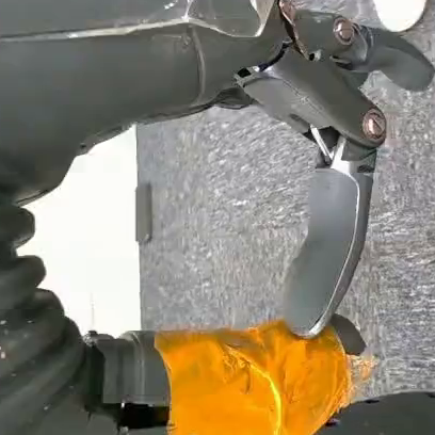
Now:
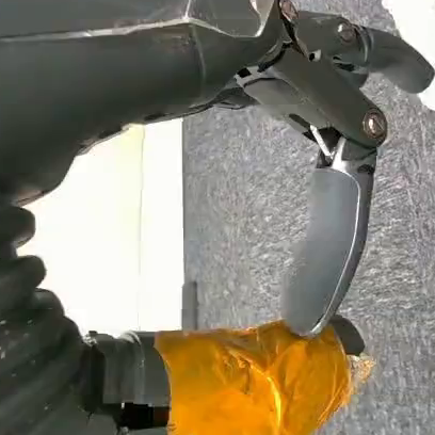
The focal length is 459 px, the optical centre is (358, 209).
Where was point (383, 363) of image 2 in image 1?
hidden
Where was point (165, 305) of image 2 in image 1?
[119, 206]
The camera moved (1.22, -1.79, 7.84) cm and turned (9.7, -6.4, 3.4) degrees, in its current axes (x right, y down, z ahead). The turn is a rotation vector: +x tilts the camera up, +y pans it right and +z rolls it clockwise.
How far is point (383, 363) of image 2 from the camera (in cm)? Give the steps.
Match in image 1: hidden, so can't triangulate
Depth ~ 79.8 cm
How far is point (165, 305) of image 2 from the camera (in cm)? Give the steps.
Match in image 1: (119, 206)
Lens distortion: small
Corrected for the turn = (119, 206) rotated by (-9.7, 6.4, -3.4) degrees = (180, 295)
Parallax in x = 180 - 165 = 15 px
Pixels from centre = 180 - 358 = -178 px
Depth = (focal length * move right - pixels from centre * move ahead) / parallax = (459 * 1.22 - (-178) * 7.84) / 15 = (559.98 - (-1395.52)) / 15 = 1955.5 / 15 = 130.4 cm
